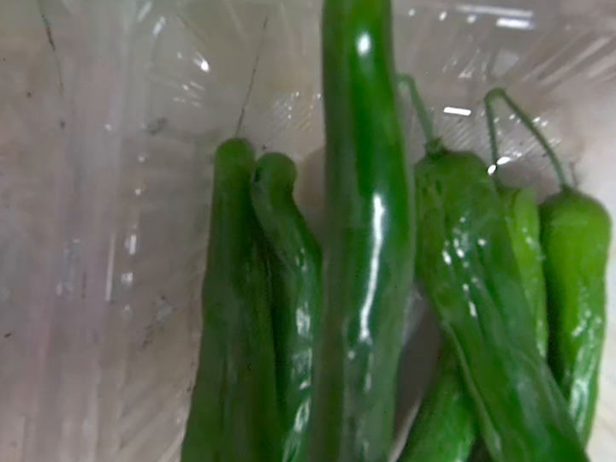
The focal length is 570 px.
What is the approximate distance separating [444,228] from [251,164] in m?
0.050

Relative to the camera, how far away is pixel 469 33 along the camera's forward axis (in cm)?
15.5

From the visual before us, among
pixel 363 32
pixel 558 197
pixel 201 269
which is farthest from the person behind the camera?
pixel 201 269

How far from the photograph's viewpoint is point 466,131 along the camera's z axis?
0.157 metres

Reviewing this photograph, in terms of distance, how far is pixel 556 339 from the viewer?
14.2cm

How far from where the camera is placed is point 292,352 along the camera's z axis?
0.137m

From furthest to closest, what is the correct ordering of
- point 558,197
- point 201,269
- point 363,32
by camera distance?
point 201,269 > point 558,197 > point 363,32

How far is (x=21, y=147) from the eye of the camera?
6.32 inches

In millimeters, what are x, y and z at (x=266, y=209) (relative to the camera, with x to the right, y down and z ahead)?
(-10, -5, 138)

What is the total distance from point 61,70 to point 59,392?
83 millimetres

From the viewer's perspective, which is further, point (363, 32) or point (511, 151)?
point (511, 151)

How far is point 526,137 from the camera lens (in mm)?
157

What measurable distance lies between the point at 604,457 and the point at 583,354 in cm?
4.3

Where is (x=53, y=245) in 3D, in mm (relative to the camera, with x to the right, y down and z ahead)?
(-70, 3, 163)

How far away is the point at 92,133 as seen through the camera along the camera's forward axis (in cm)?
16.0

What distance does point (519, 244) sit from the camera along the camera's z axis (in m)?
0.137

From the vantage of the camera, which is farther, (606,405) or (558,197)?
(606,405)

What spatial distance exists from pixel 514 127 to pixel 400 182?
89mm

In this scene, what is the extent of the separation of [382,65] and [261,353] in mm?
78

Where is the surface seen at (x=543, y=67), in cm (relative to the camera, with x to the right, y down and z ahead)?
(6.6, -4.3, 15.5)

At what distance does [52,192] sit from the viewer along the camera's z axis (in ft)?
0.530

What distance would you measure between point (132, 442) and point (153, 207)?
2.43 inches
